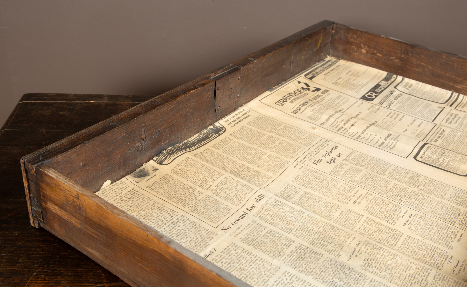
how far is the rusty metal plate at pixel column 227, row 88 from the wooden batten at pixel column 175, row 114 in real life
In centimetres, please. Reply in plain English.
The distance is about 14.9 cm.
how far is the point at column 34, row 168 from the point at column 218, row 200 in real life
In centimetres, please. Reply in plain English.
The distance is about 29.5 cm.
how far is the point at column 188, row 115 from the point at column 451, row 155 in real life
In centimetres, please. Reply in plain English.
The distance is about 49.6 cm.
Estimate how far from the lens the point at column 188, row 115 is. In centimetres, please. Reply in plain English.
Close to 118.0 cm.
How far does the camera sit from the wooden batten at pixel column 175, row 114? In centimetres, please. Reply in plain English.
About 114.8 cm.
checking depth order, the rusty metal plate or the point at column 34, row 168 nearer the camera? Reply in plain English.
The point at column 34, row 168 is closer to the camera.
what depth is the point at column 218, row 200 at
In centimetres, please. Reply in plain English.
106.5 cm.
Given 240 cm, is the point at column 451, row 155 nearer the camera than that? Return a boolean.
True
